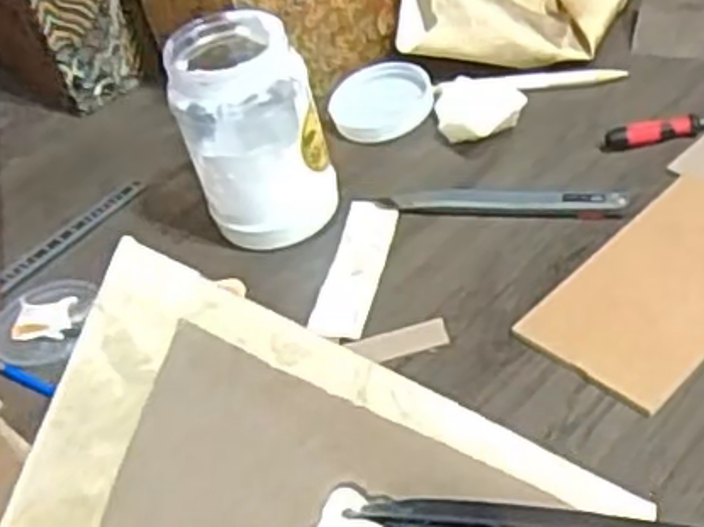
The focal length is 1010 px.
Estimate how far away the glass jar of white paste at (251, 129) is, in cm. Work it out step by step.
Endpoints: (216, 12), (283, 248)
Real size ≈ 14.6 cm
Apparent size = √((283 - 216)² + (248 - 12)²) = 245 px
Depth = focal length × real size / apparent size = 1010 × 14.6 / 245 = 60.2 cm
